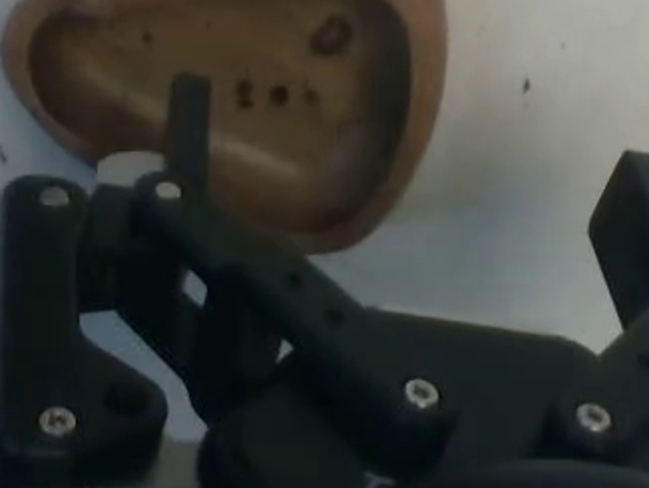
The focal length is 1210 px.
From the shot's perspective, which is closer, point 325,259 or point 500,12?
point 500,12

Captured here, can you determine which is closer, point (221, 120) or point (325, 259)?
point (221, 120)

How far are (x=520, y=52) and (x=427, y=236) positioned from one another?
53 millimetres

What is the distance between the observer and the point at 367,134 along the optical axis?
28.1 centimetres

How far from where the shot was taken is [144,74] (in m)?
0.273

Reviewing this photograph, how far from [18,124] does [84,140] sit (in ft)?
0.069

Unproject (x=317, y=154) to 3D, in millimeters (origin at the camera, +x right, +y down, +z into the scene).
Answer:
(-2, -21, 285)

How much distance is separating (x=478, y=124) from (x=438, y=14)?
0.041 meters

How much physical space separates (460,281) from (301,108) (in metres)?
0.071

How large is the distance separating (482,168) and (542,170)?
0.048ft

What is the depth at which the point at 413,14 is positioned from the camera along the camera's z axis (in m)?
0.255

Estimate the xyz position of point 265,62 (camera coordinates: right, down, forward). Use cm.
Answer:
(-1.3, -4.0, 27.3)

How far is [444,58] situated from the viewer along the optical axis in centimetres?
26.5

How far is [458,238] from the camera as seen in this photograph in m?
0.313

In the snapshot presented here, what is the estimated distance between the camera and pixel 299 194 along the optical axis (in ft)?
0.950

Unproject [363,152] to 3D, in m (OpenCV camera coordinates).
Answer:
(0.009, -0.021, 0.283)

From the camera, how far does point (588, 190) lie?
308 mm

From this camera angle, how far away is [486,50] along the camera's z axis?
28.6cm

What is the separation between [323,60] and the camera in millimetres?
273
